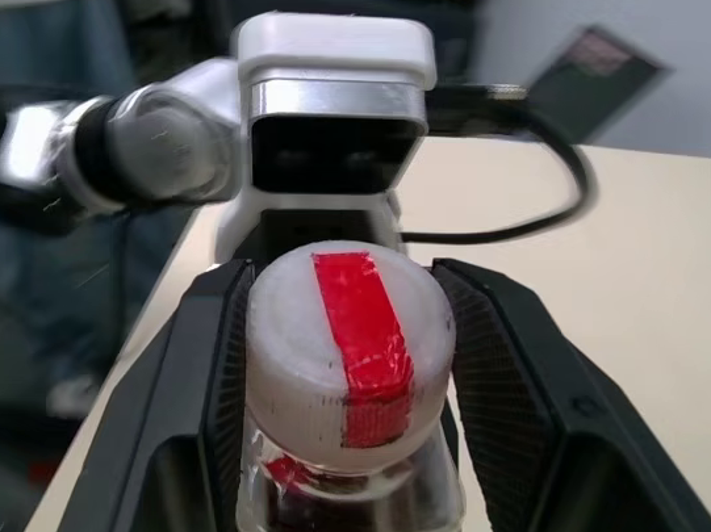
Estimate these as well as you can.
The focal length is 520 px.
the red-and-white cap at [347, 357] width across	3.3 centimetres
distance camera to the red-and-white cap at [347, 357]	7.9 centimetres
